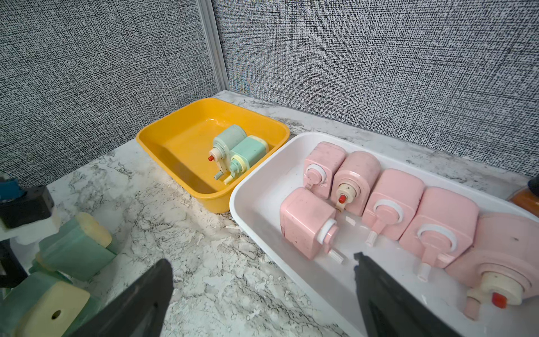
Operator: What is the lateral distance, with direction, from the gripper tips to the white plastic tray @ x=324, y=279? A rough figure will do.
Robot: 9 cm right
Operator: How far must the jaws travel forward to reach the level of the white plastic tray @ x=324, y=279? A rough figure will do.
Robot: roughly 11 cm
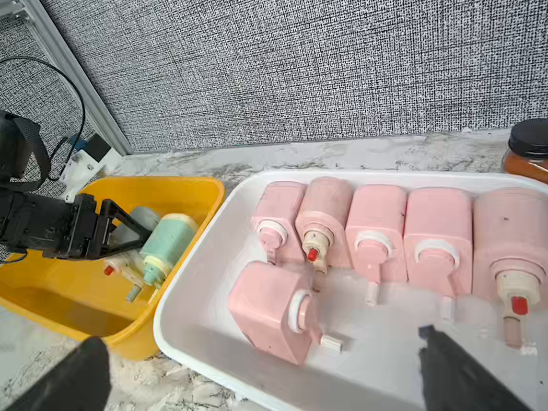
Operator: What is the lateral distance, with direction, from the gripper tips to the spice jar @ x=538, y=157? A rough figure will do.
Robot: 25 cm right
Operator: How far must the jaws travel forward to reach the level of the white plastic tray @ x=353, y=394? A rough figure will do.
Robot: roughly 11 cm
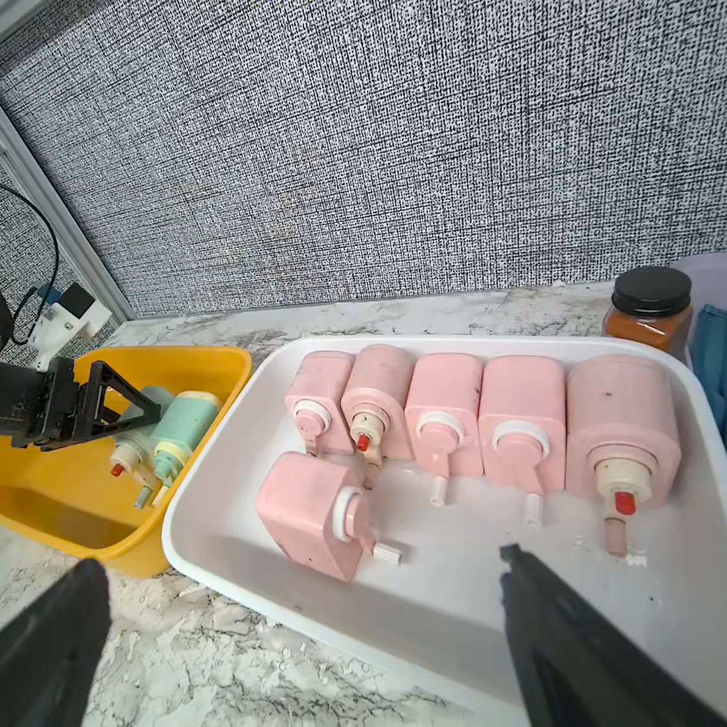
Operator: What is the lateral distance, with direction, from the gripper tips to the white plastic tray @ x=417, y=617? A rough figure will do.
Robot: 8 cm right
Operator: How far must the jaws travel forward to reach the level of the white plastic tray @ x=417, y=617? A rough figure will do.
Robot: roughly 12 cm
